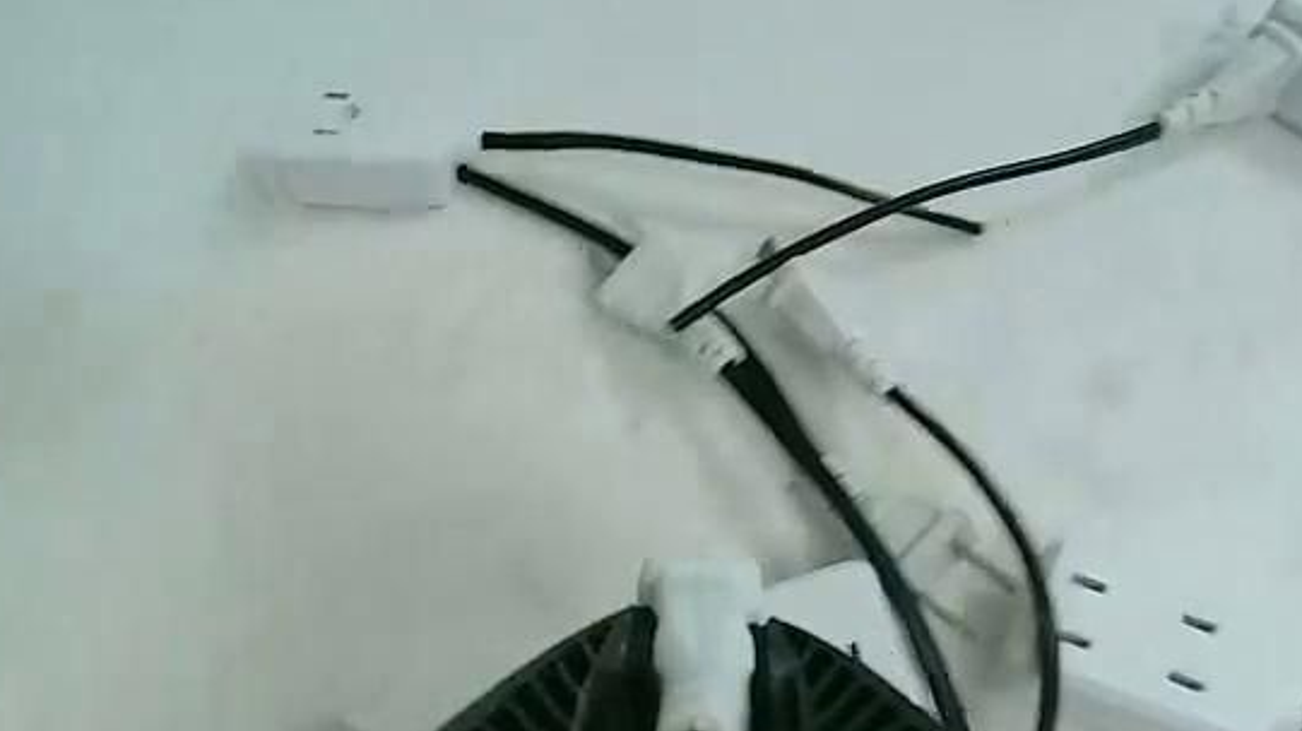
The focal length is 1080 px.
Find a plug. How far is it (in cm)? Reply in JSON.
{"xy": [342, 150], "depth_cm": 26.1}
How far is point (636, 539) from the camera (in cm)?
23.3
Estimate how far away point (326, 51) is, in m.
0.296
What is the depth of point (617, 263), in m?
0.263
